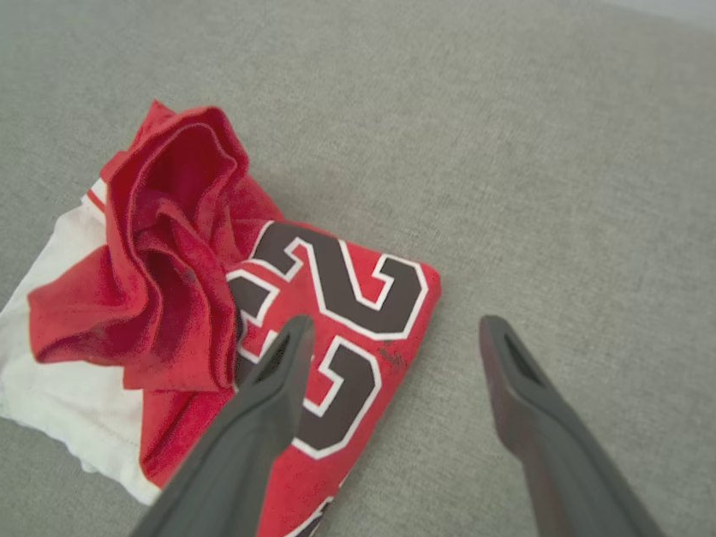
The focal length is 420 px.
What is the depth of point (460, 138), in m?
0.249
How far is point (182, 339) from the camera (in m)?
0.159
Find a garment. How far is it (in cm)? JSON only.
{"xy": [164, 311], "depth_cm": 15.6}
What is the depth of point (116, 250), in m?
0.145
